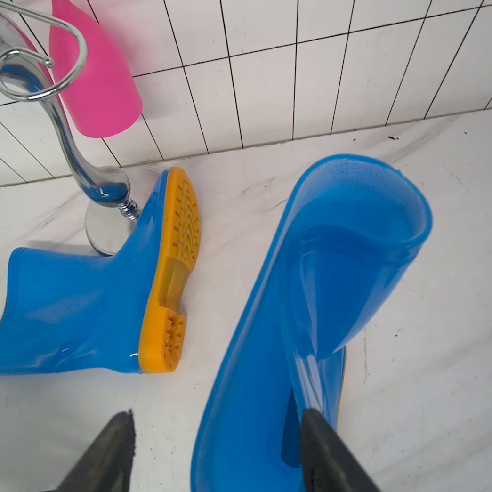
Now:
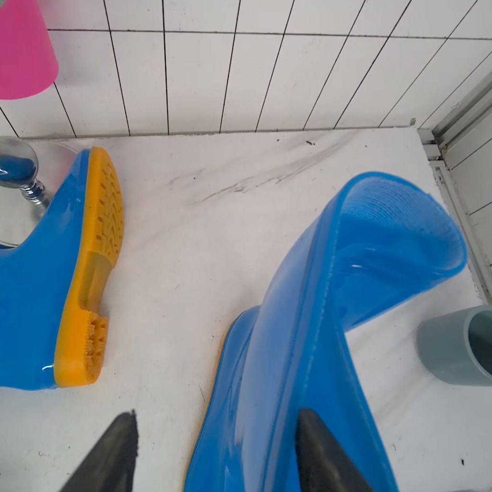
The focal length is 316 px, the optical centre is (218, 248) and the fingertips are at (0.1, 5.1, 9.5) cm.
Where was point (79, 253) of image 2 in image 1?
[159, 258]
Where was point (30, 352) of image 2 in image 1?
[120, 341]
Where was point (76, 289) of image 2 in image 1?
[156, 289]
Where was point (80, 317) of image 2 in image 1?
[159, 313]
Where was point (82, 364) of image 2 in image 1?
[160, 354]
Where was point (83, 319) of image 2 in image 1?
[161, 315]
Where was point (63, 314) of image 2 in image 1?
[146, 310]
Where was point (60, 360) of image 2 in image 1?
[144, 350]
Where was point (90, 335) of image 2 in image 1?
[167, 329]
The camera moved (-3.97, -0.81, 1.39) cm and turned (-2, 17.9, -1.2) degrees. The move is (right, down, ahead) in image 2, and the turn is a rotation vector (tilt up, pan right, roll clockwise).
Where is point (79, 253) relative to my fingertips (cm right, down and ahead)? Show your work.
In image 1: (159, 258)
Lens distortion: small
With the camera's turn undone = (159, 258) rotated by (2, -17.9, 1.2) degrees = (47, 245)
Disparity in x = 47 - 79 = -32 px
Pixels from centre = 47 - 218 = -171 px
Depth = (focal length * move right - pixels from centre * move ahead) / disparity = (316 * (-3.97) - (-171) * 1.39) / (-32) = (-1254.52 - (-237.69)) / (-32) = -1016.83 / (-32) = 31.8 cm
Right of the camera = (x - centre x) * depth / focal length = (79 - 218) * 31.8 / 316 = -14.0 cm
Down from the camera = (y - centre y) * depth / focal length = (253 - 248) * 31.8 / 316 = 0.5 cm
Offset = (right, down, depth) - fingertips = (-14.0, 0.5, 31.8) - (0.1, 5.1, 9.5) = (-14.1, -4.6, 22.3) cm
Between the fingers? no
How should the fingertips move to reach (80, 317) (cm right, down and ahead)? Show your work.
In image 1: (159, 313)
Lens distortion: small
With the camera's turn undone = (159, 313) rotated by (2, -17.9, 1.2) degrees = (46, 306)
Disparity in x = 46 - 80 = -34 px
Pixels from centre = 46 - 218 = -172 px
Depth = (focal length * move right - pixels from centre * move ahead) / disparity = (316 * (-3.97) - (-172) * 1.39) / (-34) = (-1254.52 - (-239.08)) / (-34) = -1015.44 / (-34) = 29.9 cm
Right of the camera ≈ -13.0 cm
Down from the camera ≈ 6.0 cm
Offset = (right, down, depth) - fingertips = (-13.0, 6.0, 29.9) - (0.1, 5.1, 9.5) = (-13.1, 0.9, 20.4) cm
Between the fingers? no
